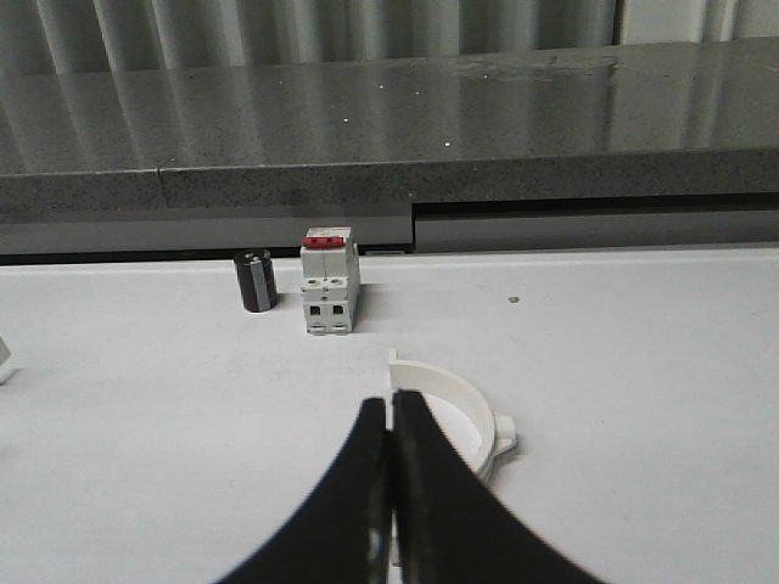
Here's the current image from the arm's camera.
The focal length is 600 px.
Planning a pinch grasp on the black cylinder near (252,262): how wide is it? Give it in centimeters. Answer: 2.8
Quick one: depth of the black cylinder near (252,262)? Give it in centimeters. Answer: 48.7
